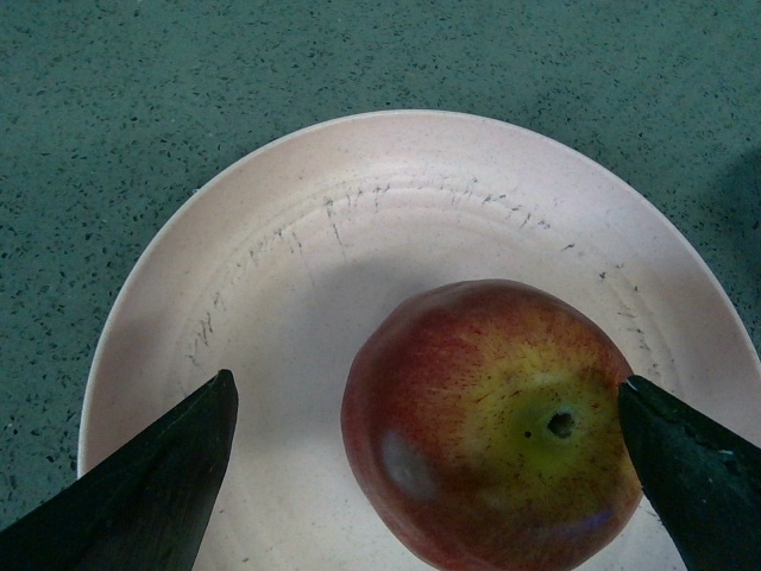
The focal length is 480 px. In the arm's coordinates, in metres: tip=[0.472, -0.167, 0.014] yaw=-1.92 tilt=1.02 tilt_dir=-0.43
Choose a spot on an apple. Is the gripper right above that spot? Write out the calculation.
Apple: at (488, 455)
Going straight down, the gripper lands at: (420, 393)
Gap right in the picture: about 0.014 m
Gap up in the picture: about -0.012 m
Picture right, in the arm's axes = (cos(yaw), sin(yaw)) = (cos(-1.92), sin(-1.92)) = (-0.342, -0.940)
Picture up, in the arm's axes = (-sin(yaw), cos(yaw)) = (0.940, -0.342)
Move = gap right * picture right + gap up * picture up = 0.014 * (-0.342, -0.940) + (-0.012) * (0.940, -0.342) = (-0.016, -0.009) m
Target = tip + move = (0.472, -0.167) + (-0.016, -0.009) = (0.456, -0.176) m
Length of the move = sqrt((-0.016)^2 + (-0.009)^2) = 0.018 m
Lined up (within 0.02 m)? 0.018 < 0.02, so yes
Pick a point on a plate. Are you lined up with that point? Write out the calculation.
Plate: at (265, 282)
Going straight down, the gripper lands at: (420, 393)
Gap right in the picture: about -0.042 m
Gap up in the picture: about 0.057 m
Picture right, in the arm's axes = (cos(yaw), sin(yaw)) = (cos(-1.92), sin(-1.92)) = (-0.342, -0.940)
Picture up, in the arm's axes = (-sin(yaw), cos(yaw)) = (0.940, -0.342)
Move = gap right * picture right + gap up * picture up = -0.042 * (-0.342, -0.940) + 0.057 * (0.940, -0.342) = (0.068, 0.020) m
Target = tip + move = (0.472, -0.167) + (0.068, 0.020) = (0.540, -0.147) m
Length of the move = sqrt(0.068^2 + 0.020^2) = 0.071 m
Lined up (within 0.02 m)? 0.071 >= 0.02, so no
